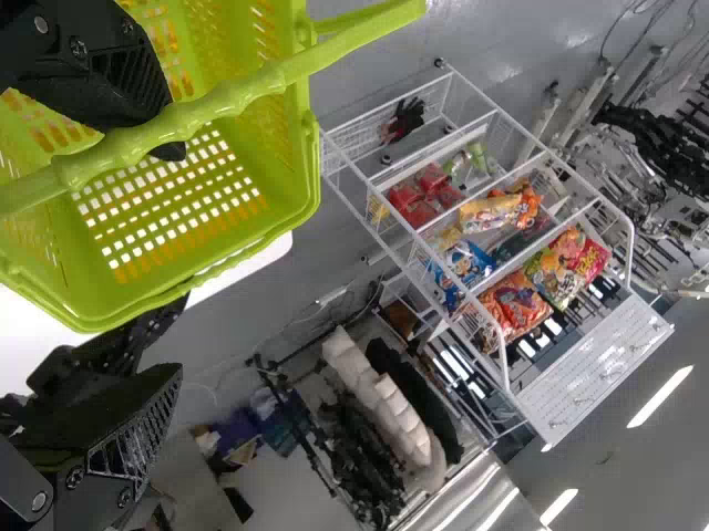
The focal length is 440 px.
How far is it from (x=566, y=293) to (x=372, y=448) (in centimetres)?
198.7

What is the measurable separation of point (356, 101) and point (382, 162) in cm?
45.4

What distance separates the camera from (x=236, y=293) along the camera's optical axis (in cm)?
248.3

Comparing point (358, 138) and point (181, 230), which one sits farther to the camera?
point (358, 138)

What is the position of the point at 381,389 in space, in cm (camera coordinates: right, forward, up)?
(19.7, 306.7, -90.8)

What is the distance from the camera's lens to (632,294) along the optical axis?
5.602ft

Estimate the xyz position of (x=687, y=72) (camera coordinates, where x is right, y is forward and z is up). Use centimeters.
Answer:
(382.7, 494.4, 217.2)

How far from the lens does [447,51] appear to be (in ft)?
6.477

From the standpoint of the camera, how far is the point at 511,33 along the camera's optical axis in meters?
2.187

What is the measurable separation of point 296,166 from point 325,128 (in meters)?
1.490

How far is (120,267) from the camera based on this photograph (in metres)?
0.419

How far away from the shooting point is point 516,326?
5.246 ft

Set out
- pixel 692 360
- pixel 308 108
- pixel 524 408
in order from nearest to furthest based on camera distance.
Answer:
1. pixel 308 108
2. pixel 524 408
3. pixel 692 360

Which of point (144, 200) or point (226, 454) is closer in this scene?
point (144, 200)

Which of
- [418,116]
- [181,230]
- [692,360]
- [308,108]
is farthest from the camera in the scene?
[692,360]

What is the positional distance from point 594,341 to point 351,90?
1.361 meters

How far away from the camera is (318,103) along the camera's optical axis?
173.0cm

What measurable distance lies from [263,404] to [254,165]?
375.5 centimetres

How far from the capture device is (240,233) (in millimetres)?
448

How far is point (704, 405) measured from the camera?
463.4 centimetres

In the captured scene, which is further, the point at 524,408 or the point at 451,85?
the point at 451,85

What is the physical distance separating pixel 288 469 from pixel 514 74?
396.5 centimetres

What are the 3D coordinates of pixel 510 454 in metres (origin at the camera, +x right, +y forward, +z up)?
(2.719, 7.513, -3.359)
